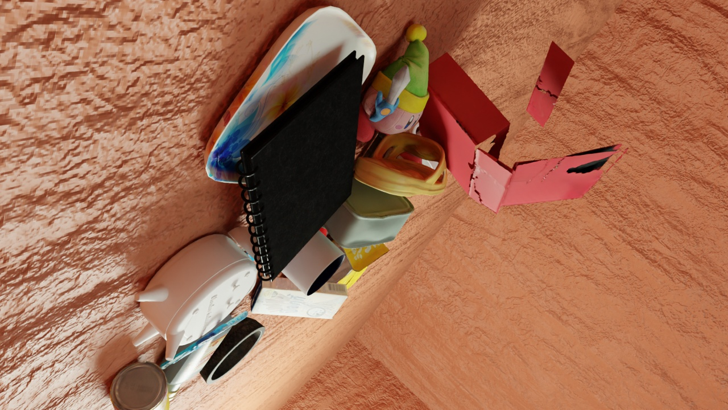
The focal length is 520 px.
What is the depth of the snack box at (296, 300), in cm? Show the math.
Edges: (257, 294), (344, 300)
True span ≈ 15.0 cm
Apparent span = √((344 − 257)² + (300 − 294)²) = 87 px
Depth = focal length × true span / apparent span = 520 × 15.0 / 87 = 89.7 cm
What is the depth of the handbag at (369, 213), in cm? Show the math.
Edges: (381, 191), (345, 248)
True span ≈ 9.7 cm
Apparent span = √((381 − 345)² + (248 − 191)²) = 67 px
Depth = focal length × true span / apparent span = 520 × 9.7 / 67 = 75.3 cm
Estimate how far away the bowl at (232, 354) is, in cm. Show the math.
Edges: (255, 320), (207, 383)
True span ≈ 12.8 cm
Apparent span = √((255 − 207)² + (383 − 320)²) = 79 px
Depth = focal length × true span / apparent span = 520 × 12.8 / 79 = 84.3 cm
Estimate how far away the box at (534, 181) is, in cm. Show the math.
Edges: (432, 61), (619, 160)
True span ≈ 29.0 cm
Apparent span = √((619 − 432)² + (160 − 61)²) = 212 px
Depth = focal length × true span / apparent span = 520 × 29.0 / 212 = 71.1 cm
